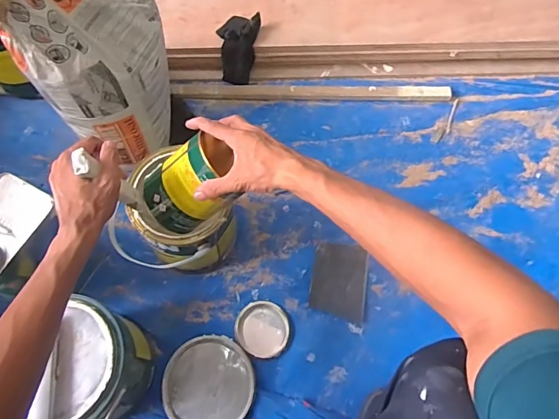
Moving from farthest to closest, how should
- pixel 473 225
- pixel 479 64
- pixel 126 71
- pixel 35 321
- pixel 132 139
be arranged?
pixel 479 64, pixel 473 225, pixel 132 139, pixel 126 71, pixel 35 321

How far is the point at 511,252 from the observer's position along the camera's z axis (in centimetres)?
83.6

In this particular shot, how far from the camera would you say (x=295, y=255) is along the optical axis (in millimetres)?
809

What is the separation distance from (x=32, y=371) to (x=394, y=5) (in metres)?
0.95

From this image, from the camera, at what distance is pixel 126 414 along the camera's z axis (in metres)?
0.69

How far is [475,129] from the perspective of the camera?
0.93 meters

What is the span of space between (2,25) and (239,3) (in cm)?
55.7

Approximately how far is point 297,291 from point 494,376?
51.1 centimetres

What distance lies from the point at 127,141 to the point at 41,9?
0.887ft

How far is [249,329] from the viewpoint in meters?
0.75

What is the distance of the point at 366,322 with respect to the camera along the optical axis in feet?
2.53

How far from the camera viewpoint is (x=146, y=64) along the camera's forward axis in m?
0.68

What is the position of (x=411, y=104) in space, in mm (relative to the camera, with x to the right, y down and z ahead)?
(280, -228, 933)

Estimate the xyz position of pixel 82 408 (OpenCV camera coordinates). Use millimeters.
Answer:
(-241, 241, 513)

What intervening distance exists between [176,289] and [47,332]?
0.35m

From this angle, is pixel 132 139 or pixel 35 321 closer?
pixel 35 321

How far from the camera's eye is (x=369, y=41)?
3.024 feet

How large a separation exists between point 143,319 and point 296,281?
28.0cm

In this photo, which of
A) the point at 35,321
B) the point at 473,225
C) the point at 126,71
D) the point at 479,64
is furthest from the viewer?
the point at 479,64

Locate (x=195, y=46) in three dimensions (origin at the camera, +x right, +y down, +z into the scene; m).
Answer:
(-0.185, -0.354, 0.894)

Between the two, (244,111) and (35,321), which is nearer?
(35,321)

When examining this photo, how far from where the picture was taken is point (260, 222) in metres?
0.83

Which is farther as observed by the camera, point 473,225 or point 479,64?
point 479,64
